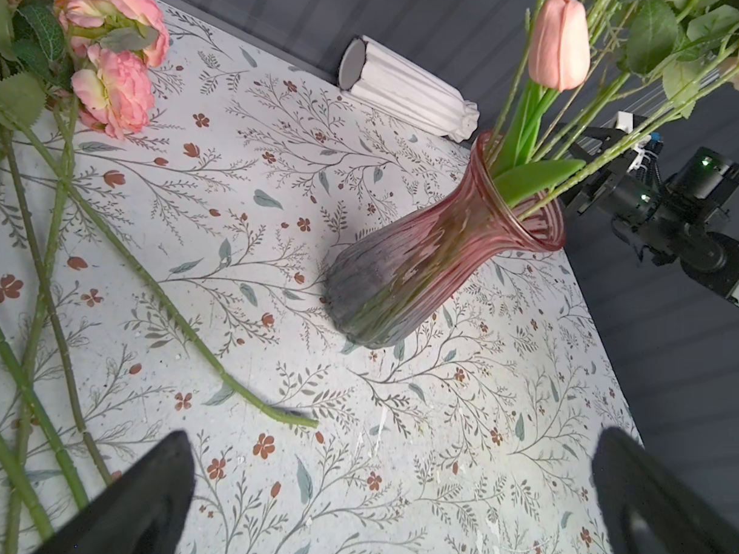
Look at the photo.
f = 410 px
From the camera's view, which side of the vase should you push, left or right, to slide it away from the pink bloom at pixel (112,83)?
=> left
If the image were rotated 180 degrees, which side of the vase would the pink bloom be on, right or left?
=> right
